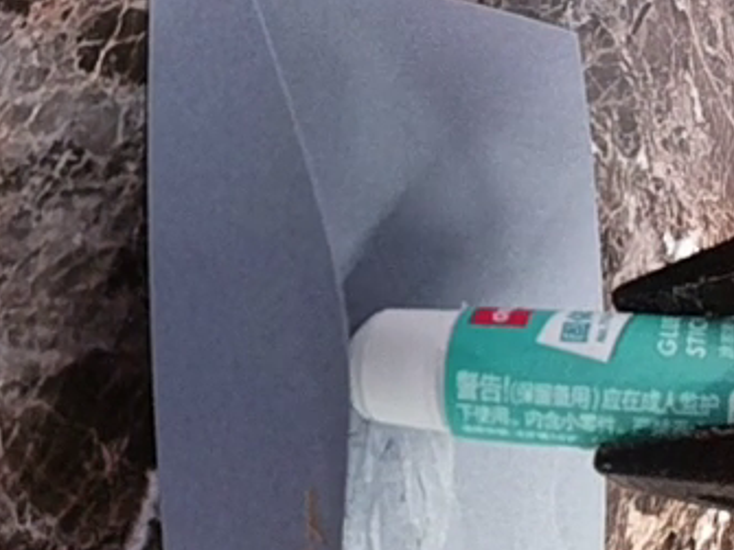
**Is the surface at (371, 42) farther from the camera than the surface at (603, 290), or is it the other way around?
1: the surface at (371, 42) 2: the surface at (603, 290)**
2

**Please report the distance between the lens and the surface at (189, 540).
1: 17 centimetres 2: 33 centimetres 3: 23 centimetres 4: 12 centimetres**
4

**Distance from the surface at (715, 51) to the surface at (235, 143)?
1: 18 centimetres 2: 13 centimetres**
1

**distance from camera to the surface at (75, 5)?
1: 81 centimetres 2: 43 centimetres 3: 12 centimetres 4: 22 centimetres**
3

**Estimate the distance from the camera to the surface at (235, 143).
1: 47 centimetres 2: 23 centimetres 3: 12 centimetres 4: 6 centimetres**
3

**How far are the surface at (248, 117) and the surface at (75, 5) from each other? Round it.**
4 centimetres

